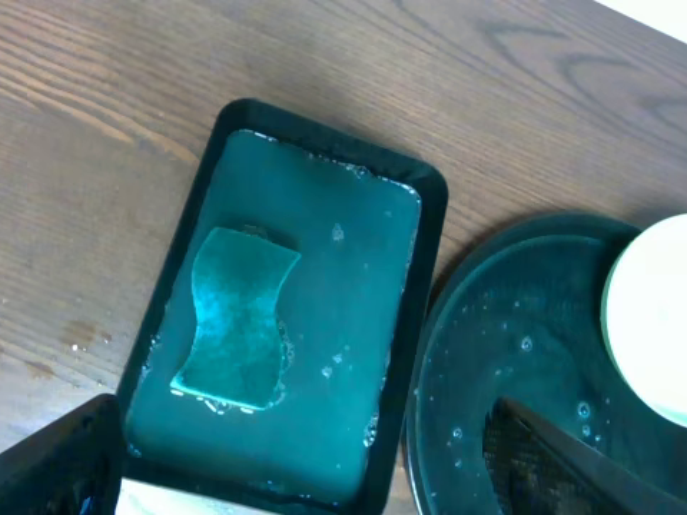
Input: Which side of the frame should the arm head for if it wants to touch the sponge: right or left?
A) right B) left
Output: B
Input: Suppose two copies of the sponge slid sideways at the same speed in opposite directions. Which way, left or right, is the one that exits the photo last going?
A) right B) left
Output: A
